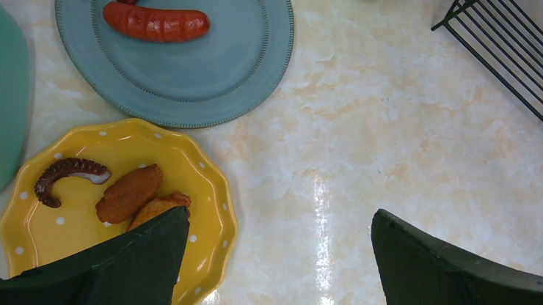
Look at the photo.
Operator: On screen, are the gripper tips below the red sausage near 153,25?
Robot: yes
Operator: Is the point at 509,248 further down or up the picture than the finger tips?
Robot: down
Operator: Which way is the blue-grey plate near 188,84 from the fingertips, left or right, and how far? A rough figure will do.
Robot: 9cm to the left
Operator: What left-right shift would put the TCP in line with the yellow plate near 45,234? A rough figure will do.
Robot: 20cm to the left
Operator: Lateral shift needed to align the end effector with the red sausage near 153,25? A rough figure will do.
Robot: 11cm to the left
